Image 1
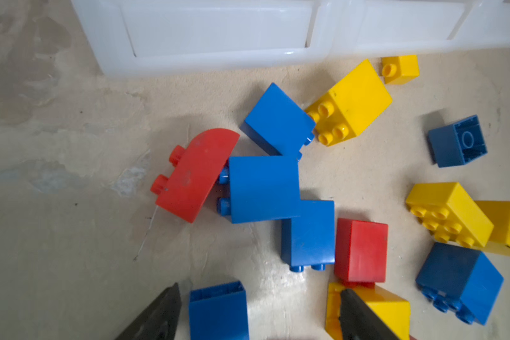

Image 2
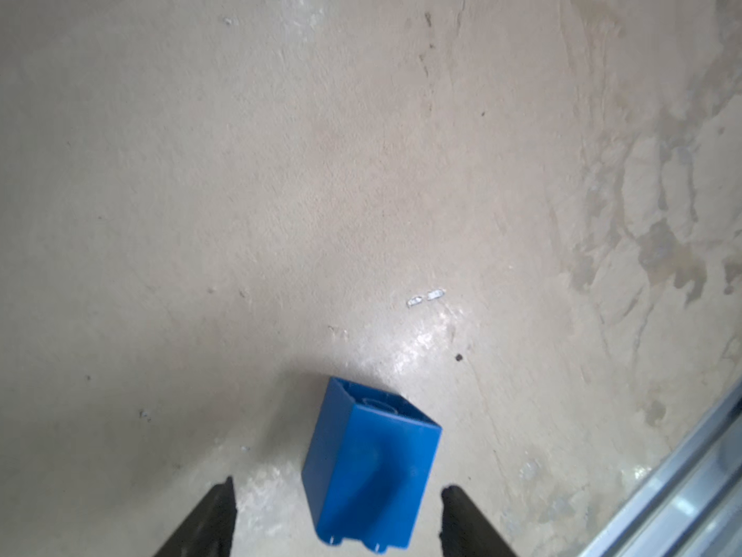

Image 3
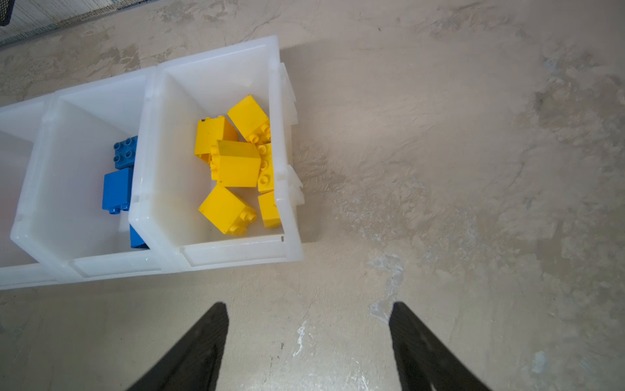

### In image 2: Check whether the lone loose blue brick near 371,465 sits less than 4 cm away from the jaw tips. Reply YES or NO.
YES.

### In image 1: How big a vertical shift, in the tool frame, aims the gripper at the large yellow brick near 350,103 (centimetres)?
6.8 cm up.

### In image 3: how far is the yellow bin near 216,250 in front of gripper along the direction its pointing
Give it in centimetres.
8.9 cm.

